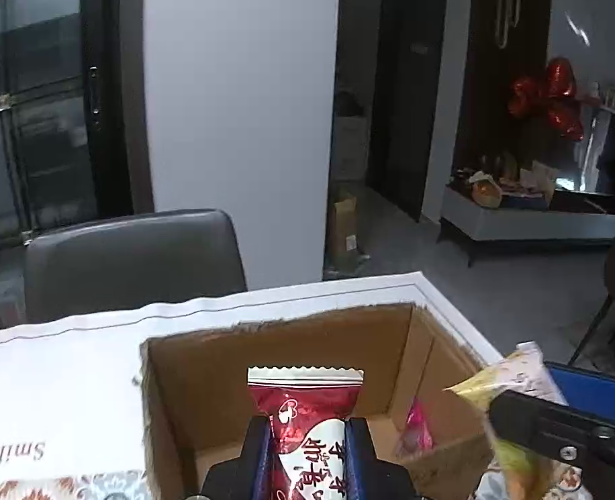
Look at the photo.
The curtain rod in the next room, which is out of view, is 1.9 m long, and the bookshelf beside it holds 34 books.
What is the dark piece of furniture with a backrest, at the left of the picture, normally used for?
It is a chair, which is normally used for sitting on.
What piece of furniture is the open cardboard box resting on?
A table.
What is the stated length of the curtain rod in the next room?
1.9 m.
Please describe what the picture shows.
The picture shows a gripper and a red and white snack packet in front of an open cardboard box on a covered table, with a dark chair, a pale wall and red balloons in the room behind.
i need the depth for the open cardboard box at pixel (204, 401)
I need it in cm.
32.5 cm
